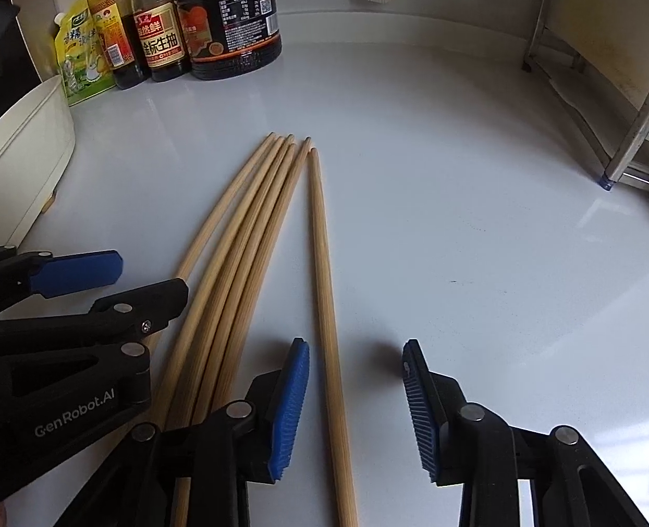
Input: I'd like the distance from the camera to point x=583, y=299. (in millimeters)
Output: Around 127 mm.
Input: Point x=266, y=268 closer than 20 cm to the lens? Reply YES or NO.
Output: YES
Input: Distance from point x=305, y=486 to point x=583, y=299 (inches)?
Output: Around 6.4 in.
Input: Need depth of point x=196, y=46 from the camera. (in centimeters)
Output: About 24.6 cm from the camera.
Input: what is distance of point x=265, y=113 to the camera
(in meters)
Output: Roughly 0.229 m from the viewpoint.
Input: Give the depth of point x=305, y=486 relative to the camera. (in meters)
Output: Around 0.099 m.
